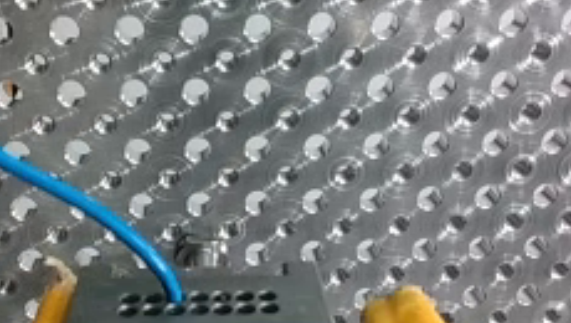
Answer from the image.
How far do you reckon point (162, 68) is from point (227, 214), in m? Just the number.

0.055

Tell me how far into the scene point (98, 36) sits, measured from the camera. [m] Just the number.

0.228

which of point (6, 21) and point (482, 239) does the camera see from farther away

point (482, 239)

